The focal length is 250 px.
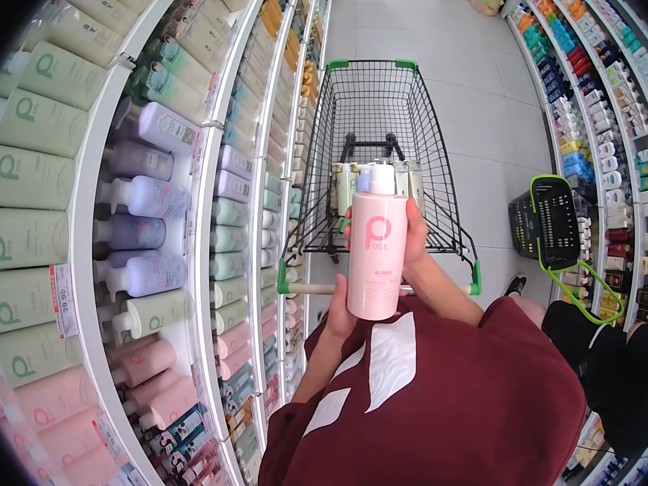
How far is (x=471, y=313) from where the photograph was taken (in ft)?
1.19

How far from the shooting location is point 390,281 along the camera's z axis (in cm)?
32.8

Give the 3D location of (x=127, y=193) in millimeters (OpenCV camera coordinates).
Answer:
(-372, -96, 351)

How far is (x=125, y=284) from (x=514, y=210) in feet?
5.83

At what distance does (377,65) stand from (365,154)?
413 millimetres

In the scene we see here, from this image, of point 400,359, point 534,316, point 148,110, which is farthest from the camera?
point 534,316

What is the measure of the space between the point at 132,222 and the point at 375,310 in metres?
0.53

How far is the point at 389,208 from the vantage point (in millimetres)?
317

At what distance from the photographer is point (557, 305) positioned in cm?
76.0

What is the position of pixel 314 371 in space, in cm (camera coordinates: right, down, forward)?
(-1.8, 22.5, 39.6)

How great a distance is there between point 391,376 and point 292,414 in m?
0.19

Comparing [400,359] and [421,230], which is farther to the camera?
[421,230]

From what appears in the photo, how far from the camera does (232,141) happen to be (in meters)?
0.66

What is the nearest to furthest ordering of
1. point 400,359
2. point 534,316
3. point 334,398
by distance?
1. point 400,359
2. point 334,398
3. point 534,316

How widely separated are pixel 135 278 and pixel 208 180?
10.98 inches

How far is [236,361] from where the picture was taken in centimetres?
69.9

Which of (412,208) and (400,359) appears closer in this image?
(400,359)

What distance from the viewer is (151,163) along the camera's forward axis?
45.6 cm

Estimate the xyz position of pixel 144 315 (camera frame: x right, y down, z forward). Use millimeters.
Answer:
(-352, 137, 376)

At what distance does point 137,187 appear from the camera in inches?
14.35

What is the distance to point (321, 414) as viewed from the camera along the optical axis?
0.27 meters

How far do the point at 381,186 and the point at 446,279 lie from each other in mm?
192
